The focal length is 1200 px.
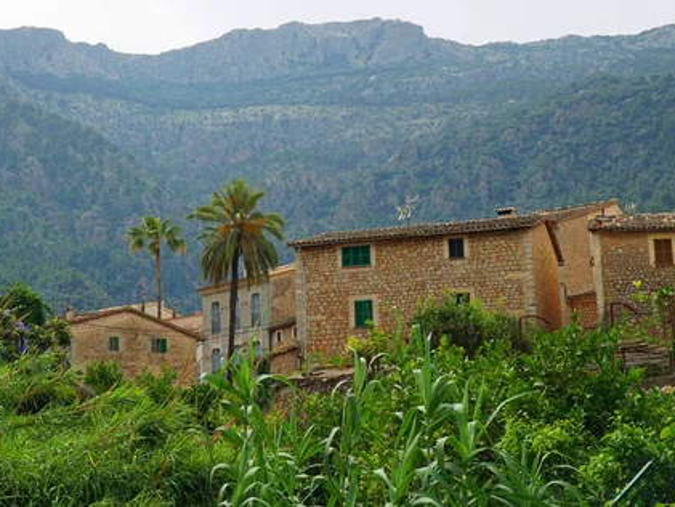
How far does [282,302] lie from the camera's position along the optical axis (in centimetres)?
5755

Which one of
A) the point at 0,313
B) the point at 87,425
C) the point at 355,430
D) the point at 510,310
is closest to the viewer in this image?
the point at 355,430

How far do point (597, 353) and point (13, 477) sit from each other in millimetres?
5616

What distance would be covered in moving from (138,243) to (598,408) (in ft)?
220

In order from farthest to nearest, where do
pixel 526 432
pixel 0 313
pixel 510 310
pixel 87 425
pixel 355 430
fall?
1. pixel 510 310
2. pixel 0 313
3. pixel 87 425
4. pixel 526 432
5. pixel 355 430

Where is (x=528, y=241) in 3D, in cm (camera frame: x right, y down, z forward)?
(610, -38, 3860)

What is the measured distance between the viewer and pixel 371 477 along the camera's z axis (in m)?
9.25

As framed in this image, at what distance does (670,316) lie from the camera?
24361 mm

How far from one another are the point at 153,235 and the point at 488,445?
6701cm

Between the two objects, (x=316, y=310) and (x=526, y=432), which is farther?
(x=316, y=310)

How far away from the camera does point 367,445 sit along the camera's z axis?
34.7ft

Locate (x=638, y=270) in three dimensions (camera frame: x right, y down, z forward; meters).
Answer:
(9.35, 0.52, 37.52)

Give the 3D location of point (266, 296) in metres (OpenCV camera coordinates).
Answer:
(-3.37, 2.03, 57.25)

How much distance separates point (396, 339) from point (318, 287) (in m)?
31.8

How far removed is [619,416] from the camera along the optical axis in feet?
33.9

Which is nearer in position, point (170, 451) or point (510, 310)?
point (170, 451)

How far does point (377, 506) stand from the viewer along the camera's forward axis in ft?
29.7

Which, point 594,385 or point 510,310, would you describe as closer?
point 594,385

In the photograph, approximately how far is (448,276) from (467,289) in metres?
0.78

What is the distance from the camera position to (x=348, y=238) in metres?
40.6

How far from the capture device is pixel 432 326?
3033cm

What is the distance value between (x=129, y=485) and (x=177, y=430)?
1.47 m

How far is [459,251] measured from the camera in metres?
39.6
